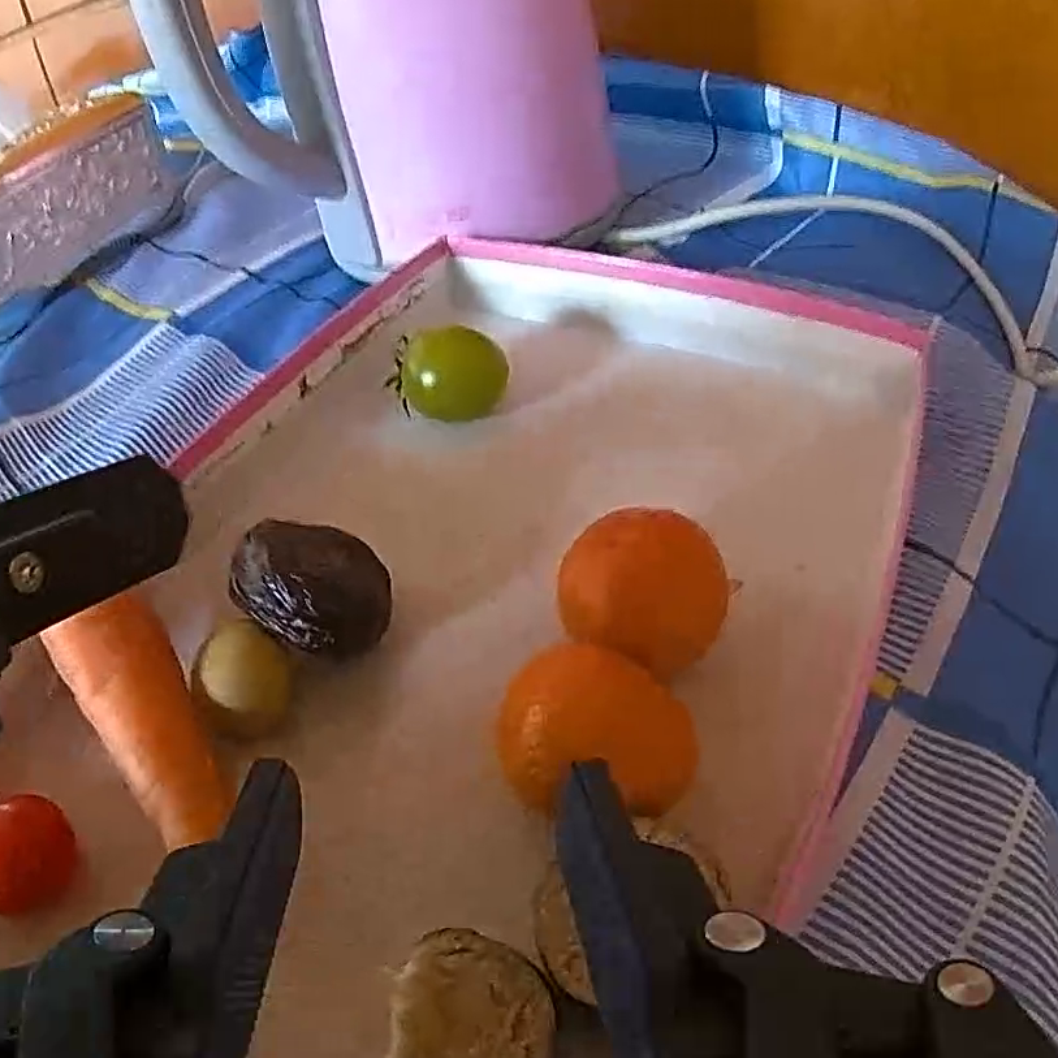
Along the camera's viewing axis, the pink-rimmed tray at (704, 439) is 22.8 centimeters out.
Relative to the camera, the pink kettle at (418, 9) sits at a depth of 23.6 centimeters.
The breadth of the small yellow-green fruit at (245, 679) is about 2.4 centimeters.
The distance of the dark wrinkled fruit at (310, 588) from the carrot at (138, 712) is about 4.8 centimeters.
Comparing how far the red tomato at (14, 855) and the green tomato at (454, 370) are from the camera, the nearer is the red tomato.
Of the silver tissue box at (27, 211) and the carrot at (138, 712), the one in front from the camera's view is the carrot.
